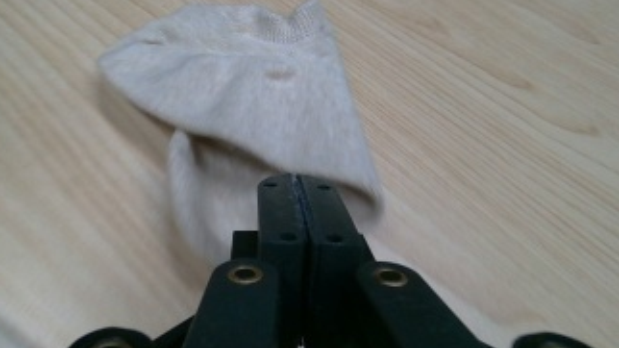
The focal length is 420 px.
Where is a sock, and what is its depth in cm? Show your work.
Location: (229, 70)
Edge pixels: (170, 148), (348, 93)
Size in the image = √((348 - 170)² + (148 - 93)²) = 186 px
Physical size ≈ 6.6 cm
Distance from the camera = focal length × physical size / size in the image = 420 × 6.6 / 186 = 14.9 cm
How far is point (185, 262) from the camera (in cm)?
13.3
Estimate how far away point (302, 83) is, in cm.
14.8
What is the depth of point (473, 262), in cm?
14.5
